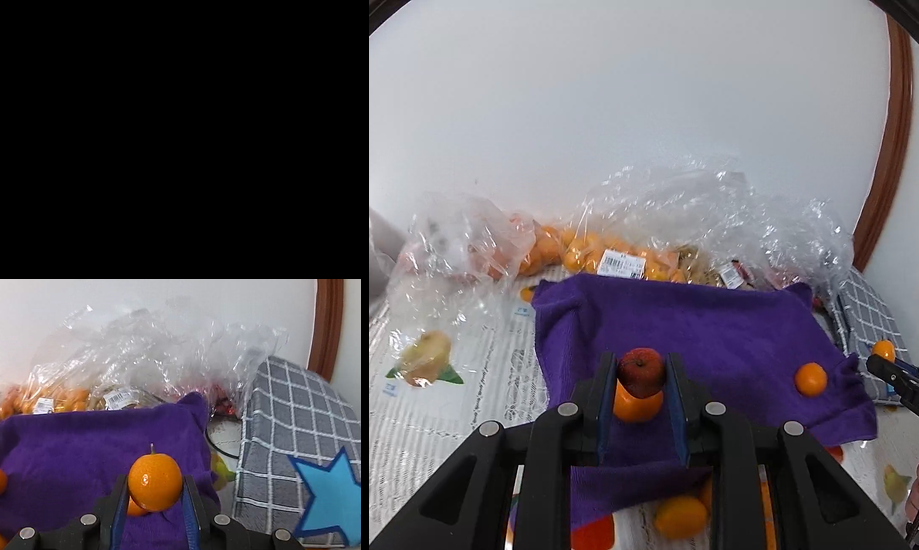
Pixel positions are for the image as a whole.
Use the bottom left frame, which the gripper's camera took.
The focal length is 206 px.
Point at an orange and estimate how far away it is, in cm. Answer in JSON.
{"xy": [155, 482], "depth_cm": 10.0}
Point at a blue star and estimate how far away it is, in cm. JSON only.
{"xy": [310, 469], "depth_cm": 20.1}
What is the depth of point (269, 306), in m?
0.350
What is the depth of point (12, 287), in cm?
30.3
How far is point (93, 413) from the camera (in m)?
0.312
